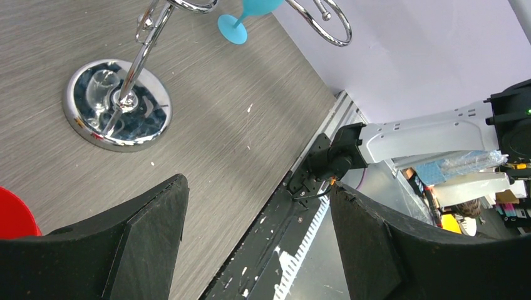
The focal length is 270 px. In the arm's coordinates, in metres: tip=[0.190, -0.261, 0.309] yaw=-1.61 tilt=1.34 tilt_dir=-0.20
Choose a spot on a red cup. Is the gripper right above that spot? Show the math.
Red cup: pixel (19, 226)
Spot straight below the gripper: (137, 235)
Offset right in the picture ≈ -0.110 m
Offset up in the picture ≈ -0.015 m, ignoring height (the point only appears above the landing spot because of the viewpoint)
Picture right, in the arm's axes = (cos(yaw), sin(yaw)) = (cos(-1.61), sin(-1.61)) = (-0.039, -0.999)
Picture up, in the arm's axes = (-sin(yaw), cos(yaw)) = (0.999, -0.039)
Move = offset right · picture right + offset up · picture up = -0.110 · (-0.039, -0.999) + (-0.015) · (0.999, -0.039) = (-0.011, 0.110) m
New position = tip + move = (0.190, -0.261) + (-0.011, 0.110) = (0.179, -0.151) m
Length of the move = √((-0.011)² + 0.110²) = 0.111 m
Lined up (within 0.02 m)? 0.111 ≥ 0.02, so no
